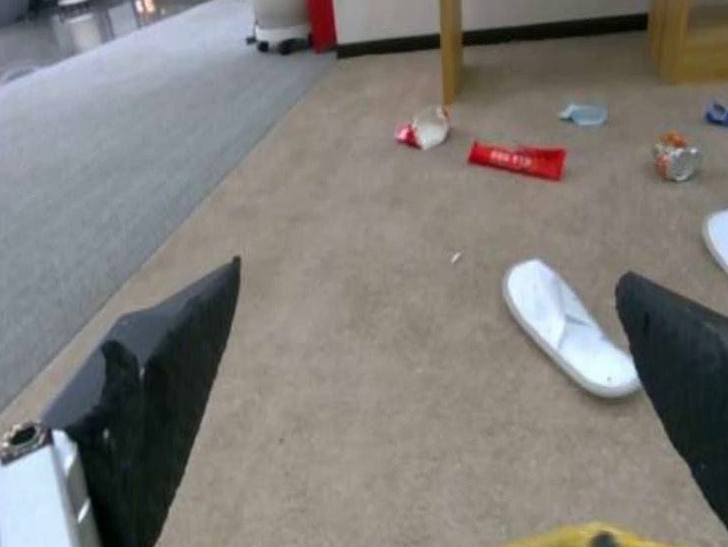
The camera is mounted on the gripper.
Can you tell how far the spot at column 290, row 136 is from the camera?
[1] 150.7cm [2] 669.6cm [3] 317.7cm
[1]
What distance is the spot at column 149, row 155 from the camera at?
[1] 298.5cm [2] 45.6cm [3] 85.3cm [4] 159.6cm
[4]
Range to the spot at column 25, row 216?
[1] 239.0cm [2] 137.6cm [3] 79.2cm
[2]
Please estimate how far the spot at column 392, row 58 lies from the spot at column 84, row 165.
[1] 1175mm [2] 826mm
[1]
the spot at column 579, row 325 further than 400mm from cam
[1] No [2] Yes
[2]
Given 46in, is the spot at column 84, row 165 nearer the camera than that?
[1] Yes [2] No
[2]
